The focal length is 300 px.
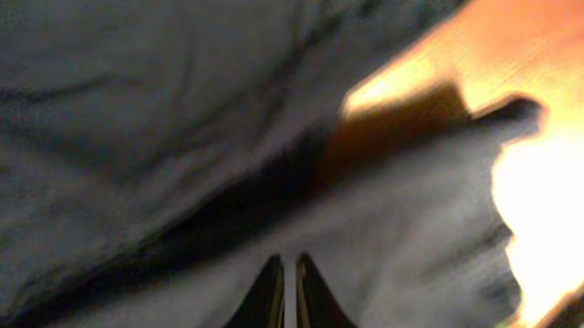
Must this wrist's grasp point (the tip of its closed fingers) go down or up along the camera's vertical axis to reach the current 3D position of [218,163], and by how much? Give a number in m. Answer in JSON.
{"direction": "up", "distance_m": 0.034}

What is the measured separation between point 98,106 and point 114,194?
4.0 centimetres

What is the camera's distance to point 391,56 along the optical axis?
172 mm

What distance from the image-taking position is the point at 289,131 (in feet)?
0.522

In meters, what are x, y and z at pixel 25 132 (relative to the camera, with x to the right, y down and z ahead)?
(-0.105, -0.012, 0.115)

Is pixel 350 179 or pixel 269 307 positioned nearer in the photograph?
pixel 269 307

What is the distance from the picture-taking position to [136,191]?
0.137m

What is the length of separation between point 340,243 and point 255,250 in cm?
5.8

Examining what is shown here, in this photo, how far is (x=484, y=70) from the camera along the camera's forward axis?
20.4cm

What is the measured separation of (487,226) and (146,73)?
10.94 inches

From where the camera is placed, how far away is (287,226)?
0.174 meters

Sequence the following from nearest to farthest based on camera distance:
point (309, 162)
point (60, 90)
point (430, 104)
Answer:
point (60, 90) < point (309, 162) < point (430, 104)

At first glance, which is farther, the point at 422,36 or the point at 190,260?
the point at 422,36

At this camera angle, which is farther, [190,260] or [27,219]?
[190,260]

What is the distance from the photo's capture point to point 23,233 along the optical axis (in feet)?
0.404

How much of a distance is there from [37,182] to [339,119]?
14.4cm

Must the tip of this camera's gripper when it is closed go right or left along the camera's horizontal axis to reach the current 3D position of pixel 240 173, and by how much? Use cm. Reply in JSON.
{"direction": "left", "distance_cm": 2.6}

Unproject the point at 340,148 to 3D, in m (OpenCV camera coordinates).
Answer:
(0.028, -0.009, 0.175)

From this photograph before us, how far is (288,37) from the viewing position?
146mm

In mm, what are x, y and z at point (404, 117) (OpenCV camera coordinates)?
(71, -29, 187)

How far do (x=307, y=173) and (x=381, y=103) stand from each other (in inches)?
2.45

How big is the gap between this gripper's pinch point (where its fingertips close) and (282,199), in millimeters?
74

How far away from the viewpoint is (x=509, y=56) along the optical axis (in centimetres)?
21.0

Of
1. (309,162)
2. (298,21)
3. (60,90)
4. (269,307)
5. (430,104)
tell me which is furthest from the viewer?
(430,104)

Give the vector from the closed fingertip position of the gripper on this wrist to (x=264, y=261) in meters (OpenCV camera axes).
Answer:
(-0.016, 0.023, 0.079)

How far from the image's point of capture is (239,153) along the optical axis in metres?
0.151

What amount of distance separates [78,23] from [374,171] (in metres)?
0.166
